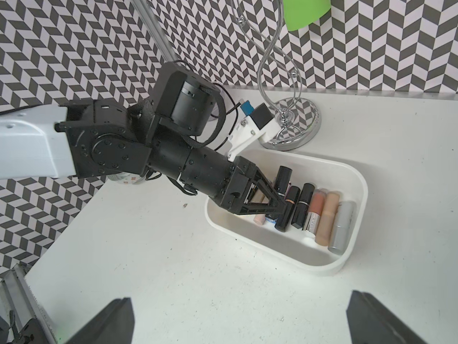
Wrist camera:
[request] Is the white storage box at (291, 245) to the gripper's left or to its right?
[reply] right
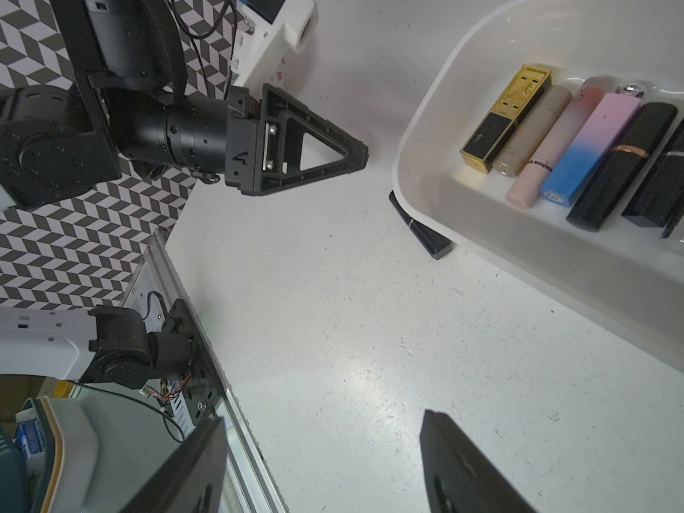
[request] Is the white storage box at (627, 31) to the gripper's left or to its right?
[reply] right
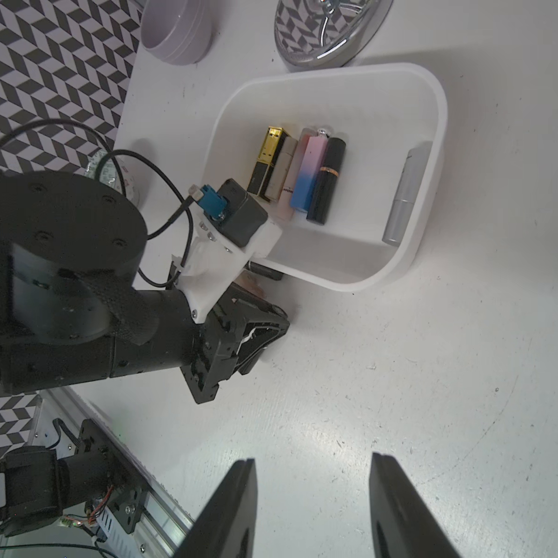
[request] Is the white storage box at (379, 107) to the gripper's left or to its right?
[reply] right
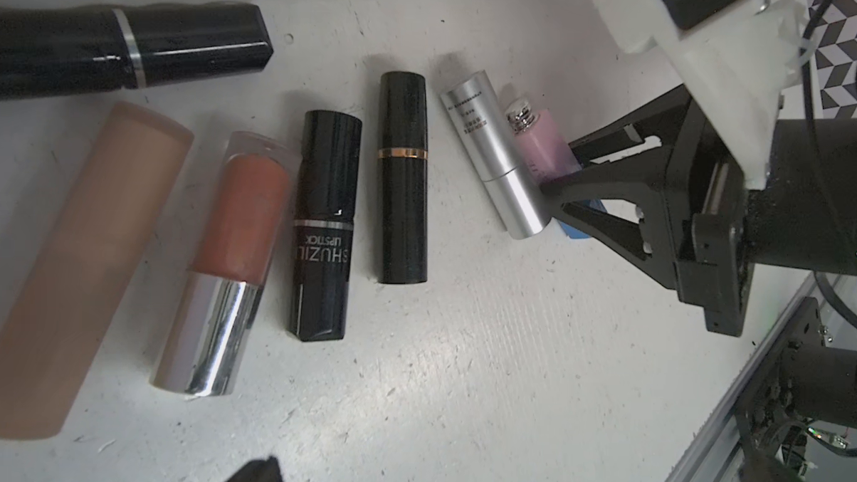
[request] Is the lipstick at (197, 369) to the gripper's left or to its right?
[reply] left
